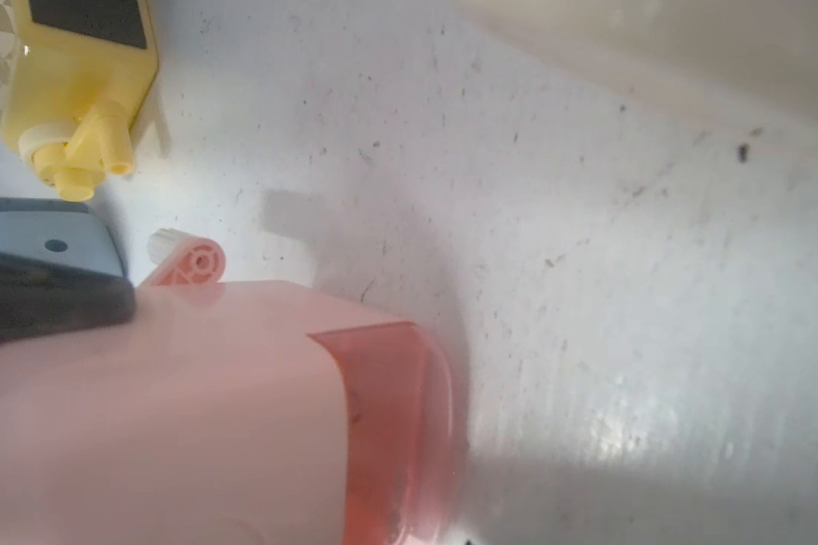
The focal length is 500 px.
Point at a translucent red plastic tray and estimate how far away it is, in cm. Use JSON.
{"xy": [380, 431], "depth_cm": 9.9}
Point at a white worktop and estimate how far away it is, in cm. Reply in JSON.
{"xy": [660, 361], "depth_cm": 7.6}
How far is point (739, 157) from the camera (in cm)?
6.6
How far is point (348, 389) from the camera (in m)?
0.090
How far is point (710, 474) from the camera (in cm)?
7.3
